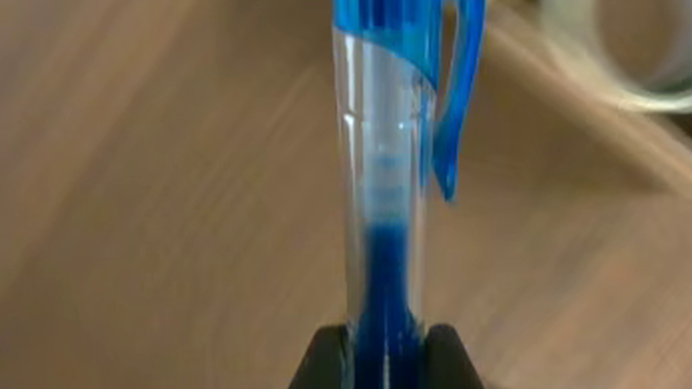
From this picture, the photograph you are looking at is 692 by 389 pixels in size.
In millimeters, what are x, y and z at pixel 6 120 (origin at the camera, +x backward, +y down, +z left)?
(-435, -49, 219)

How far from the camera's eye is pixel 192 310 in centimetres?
41.2

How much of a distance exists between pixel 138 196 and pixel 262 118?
94mm

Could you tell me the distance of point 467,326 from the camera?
0.370m

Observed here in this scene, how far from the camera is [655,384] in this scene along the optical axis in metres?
0.348

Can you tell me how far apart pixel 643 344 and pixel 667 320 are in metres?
0.018

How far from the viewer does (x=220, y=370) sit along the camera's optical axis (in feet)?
1.345

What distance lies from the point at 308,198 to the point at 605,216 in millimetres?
169

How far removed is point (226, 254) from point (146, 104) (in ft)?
0.346

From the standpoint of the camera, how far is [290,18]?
1.254ft

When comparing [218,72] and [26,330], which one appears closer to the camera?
[218,72]

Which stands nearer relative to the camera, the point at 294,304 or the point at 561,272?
the point at 561,272

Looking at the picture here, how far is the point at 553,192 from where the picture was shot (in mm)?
352

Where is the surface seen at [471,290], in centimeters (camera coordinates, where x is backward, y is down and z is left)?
(-36.8, 5.4, -7.2)

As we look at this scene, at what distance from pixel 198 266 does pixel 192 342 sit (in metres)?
0.046

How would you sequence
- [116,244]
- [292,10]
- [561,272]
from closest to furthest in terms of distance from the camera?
[561,272], [292,10], [116,244]

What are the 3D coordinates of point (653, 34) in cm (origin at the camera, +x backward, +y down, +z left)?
(-32.9, -8.5, -16.5)

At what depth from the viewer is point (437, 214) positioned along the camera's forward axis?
369 millimetres

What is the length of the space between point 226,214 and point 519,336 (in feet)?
0.609

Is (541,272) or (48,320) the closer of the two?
(541,272)

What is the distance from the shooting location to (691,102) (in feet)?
1.030

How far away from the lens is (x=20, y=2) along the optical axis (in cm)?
42.6

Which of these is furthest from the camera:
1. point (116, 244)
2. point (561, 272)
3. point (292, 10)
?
point (116, 244)
